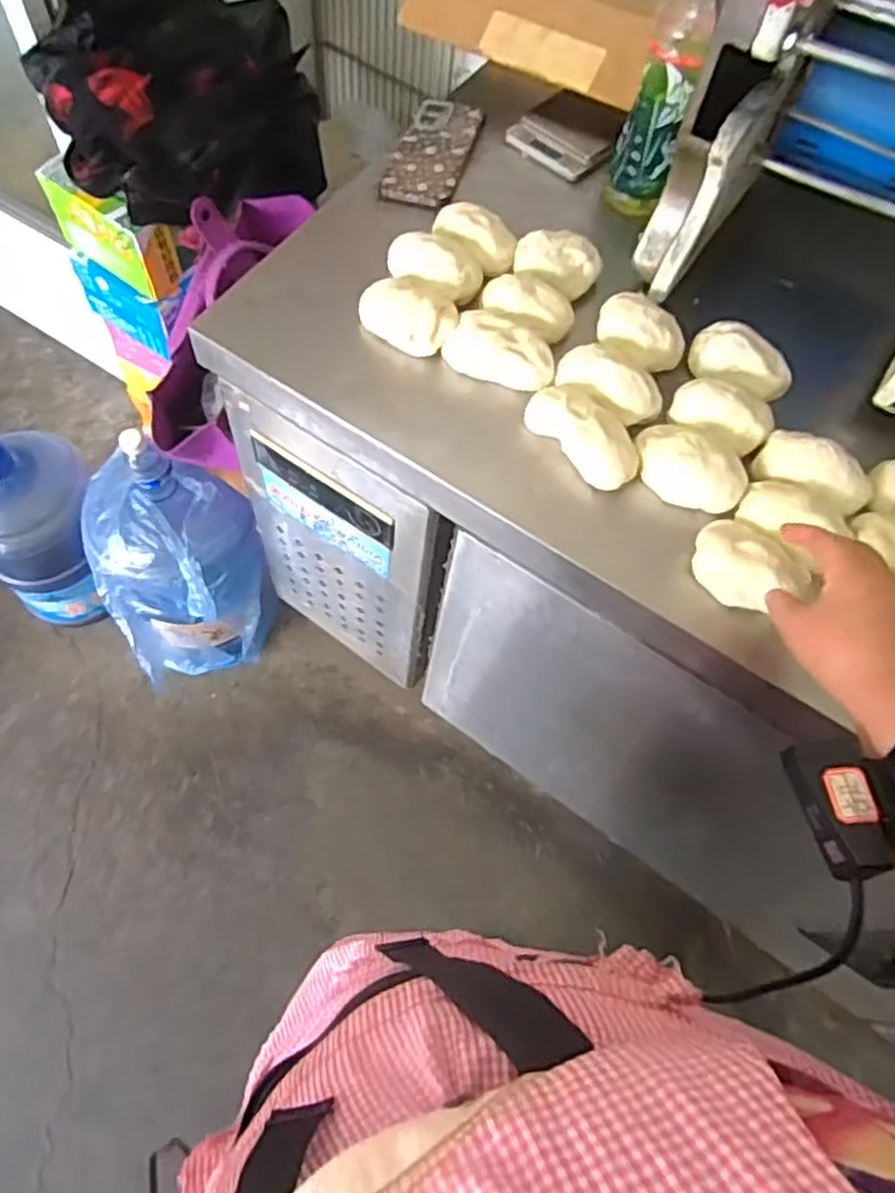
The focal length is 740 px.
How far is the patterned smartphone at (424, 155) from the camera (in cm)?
81.8
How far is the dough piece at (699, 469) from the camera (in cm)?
61.6
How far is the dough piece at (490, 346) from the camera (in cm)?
68.3
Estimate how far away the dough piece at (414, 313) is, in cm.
70.6
